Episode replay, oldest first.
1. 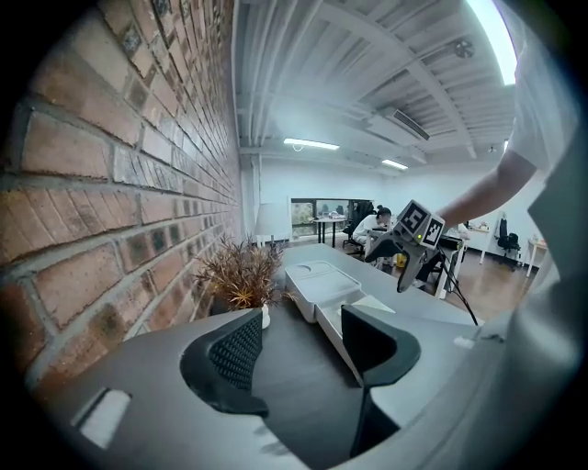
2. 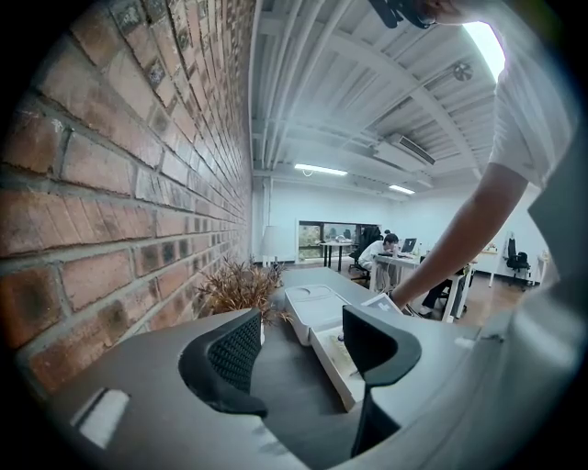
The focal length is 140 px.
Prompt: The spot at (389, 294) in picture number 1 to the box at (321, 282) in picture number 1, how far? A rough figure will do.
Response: approximately 0.3 m

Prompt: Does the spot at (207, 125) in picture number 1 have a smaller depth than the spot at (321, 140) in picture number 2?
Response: yep

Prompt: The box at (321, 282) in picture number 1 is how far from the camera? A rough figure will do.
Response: approximately 0.5 m

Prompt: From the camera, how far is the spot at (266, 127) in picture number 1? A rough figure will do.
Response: approximately 2.1 m

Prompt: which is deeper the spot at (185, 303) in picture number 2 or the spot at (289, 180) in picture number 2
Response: the spot at (289, 180) in picture number 2

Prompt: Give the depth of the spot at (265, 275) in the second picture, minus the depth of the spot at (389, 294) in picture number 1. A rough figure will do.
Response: -0.1 m

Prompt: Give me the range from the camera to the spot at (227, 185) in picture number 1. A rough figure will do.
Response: approximately 1.1 m

